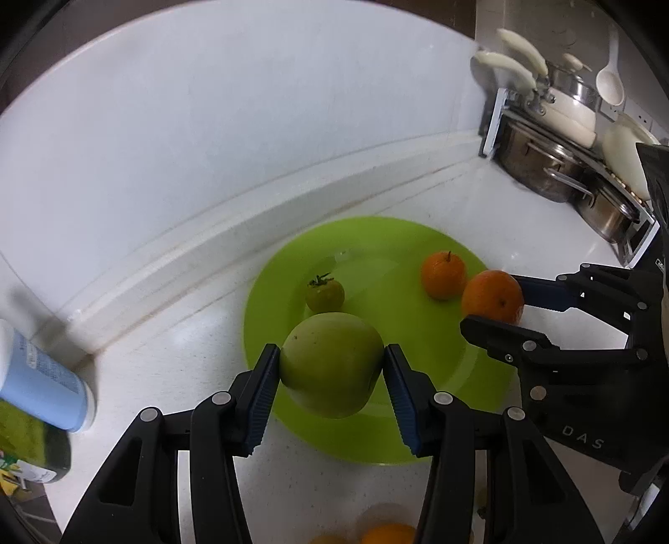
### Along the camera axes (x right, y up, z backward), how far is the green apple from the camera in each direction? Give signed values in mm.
(1, -27, -97)

